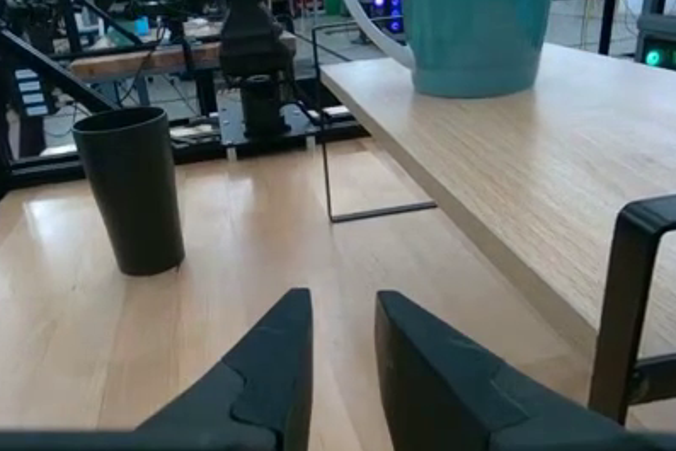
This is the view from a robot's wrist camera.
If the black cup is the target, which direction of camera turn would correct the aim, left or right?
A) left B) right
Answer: A
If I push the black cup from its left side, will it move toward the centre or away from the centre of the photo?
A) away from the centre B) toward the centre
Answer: B
